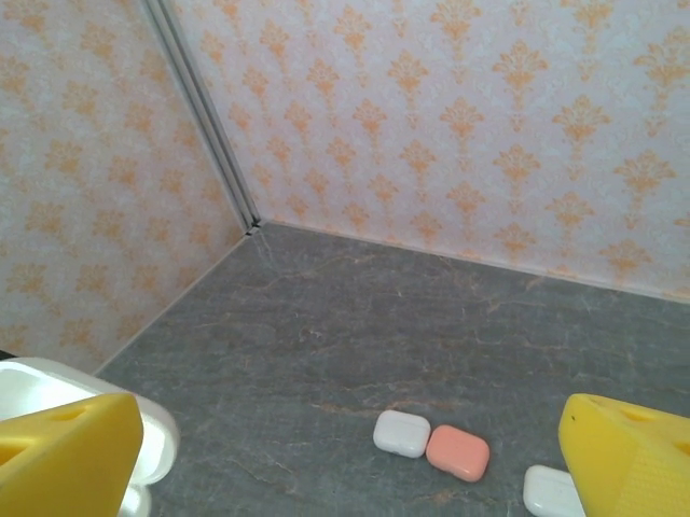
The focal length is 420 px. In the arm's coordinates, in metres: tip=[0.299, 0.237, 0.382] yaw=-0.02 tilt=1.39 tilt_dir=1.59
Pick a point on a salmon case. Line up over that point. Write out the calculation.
Salmon case: pixel (457, 452)
Where the gripper would land: below the picture
Error right in the picture ≈ 0.031 m
Error up in the picture ≈ 0.167 m
Picture right, in the arm's axes = (cos(yaw), sin(yaw)) = (cos(-0.02), sin(-0.02)) = (1.000, -0.020)
Picture up, in the arm's axes = (-sin(yaw), cos(yaw)) = (0.020, 1.000)
Move = error right × picture right + error up × picture up = 0.031 × (1.000, -0.020) + 0.167 × (0.020, 1.000) = (0.034, 0.166) m
New position = tip + move = (0.299, 0.237) + (0.034, 0.166) = (0.333, 0.403) m
Distance to move = √(0.034² + 0.166²) = 0.169 m
Lined up before the move (within 0.02 m)? 0.169 ≥ 0.02, so no
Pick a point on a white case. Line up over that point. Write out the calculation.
White case: pixel (401, 432)
Where the gripper would land: below the picture
Error right in the picture ≈ -0.023 m
Error up in the picture ≈ 0.197 m
Picture right, in the arm's axes = (cos(yaw), sin(yaw)) = (cos(-0.02), sin(-0.02)) = (1.000, -0.020)
Picture up, in the arm's axes = (-sin(yaw), cos(yaw)) = (0.020, 1.000)
Move = error right × picture right + error up × picture up = -0.023 × (1.000, -0.020) + 0.197 × (0.020, 1.000) = (-0.019, 0.197) m
New position = tip + move = (0.299, 0.237) + (-0.019, 0.197) = (0.280, 0.434) m
Distance to move = √((-0.019)² + 0.197²) = 0.198 m
Lined up before the move (within 0.02 m)? 0.198 ≥ 0.02, so no
